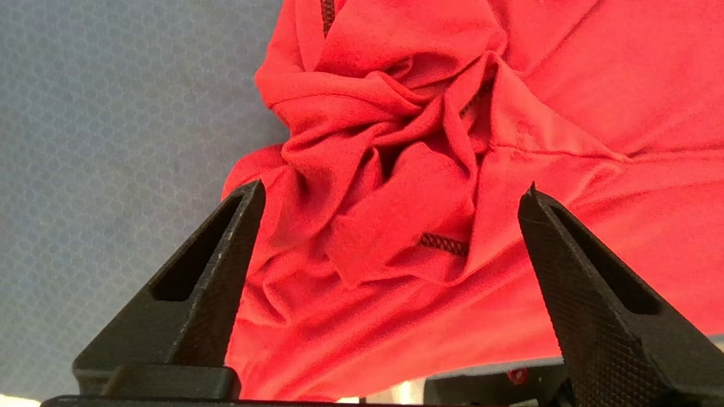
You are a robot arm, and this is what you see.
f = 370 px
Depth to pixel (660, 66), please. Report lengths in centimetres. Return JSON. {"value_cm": 17.7}
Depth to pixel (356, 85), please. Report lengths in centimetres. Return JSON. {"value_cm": 15.8}
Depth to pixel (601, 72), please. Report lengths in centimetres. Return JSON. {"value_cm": 17.8}
